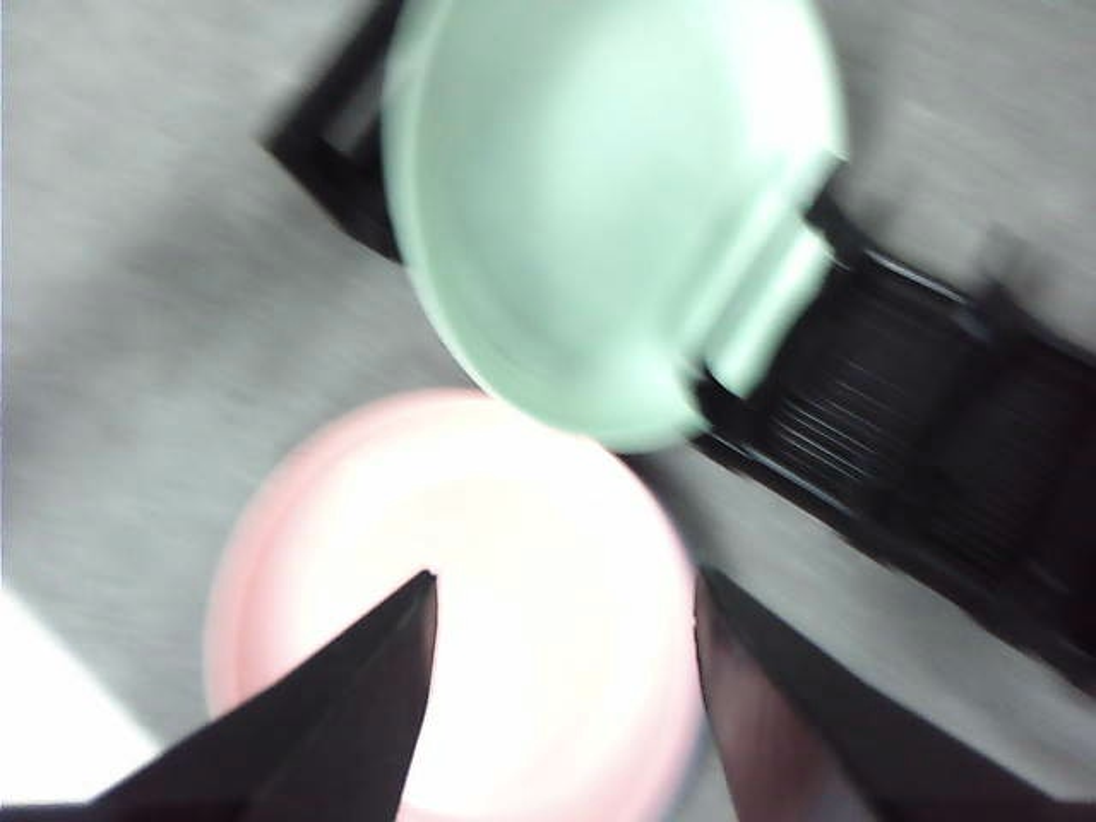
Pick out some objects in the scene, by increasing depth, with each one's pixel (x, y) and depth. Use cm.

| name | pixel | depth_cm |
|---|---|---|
| green plate | [596, 204] | 32.1 |
| pink plate | [565, 684] | 32.6 |

